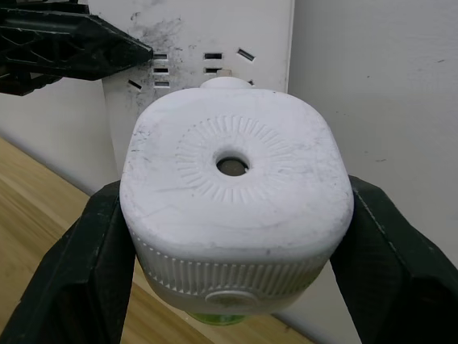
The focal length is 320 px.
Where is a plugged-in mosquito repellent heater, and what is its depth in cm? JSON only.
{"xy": [237, 198], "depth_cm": 7.0}
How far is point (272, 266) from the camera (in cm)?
6.4
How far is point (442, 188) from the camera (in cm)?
17.5
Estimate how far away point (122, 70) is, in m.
0.147
